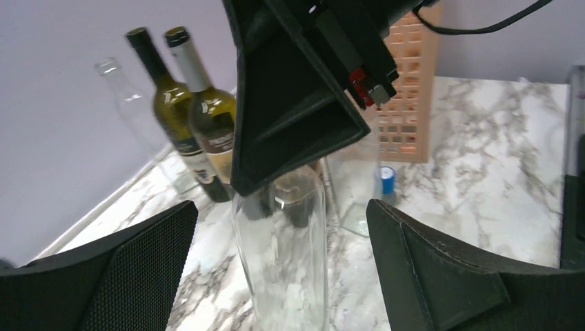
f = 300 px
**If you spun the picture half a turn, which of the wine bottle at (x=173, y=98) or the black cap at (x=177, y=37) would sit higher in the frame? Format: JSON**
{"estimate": "the wine bottle"}

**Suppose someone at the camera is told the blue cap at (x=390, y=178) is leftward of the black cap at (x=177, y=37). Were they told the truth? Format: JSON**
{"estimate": "no"}

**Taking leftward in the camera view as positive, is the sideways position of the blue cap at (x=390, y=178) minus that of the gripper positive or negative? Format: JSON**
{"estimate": "negative"}

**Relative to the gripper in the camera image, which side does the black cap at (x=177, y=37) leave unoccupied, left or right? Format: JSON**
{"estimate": "right"}

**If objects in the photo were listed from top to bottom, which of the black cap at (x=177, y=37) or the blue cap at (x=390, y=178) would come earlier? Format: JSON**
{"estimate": "the black cap"}

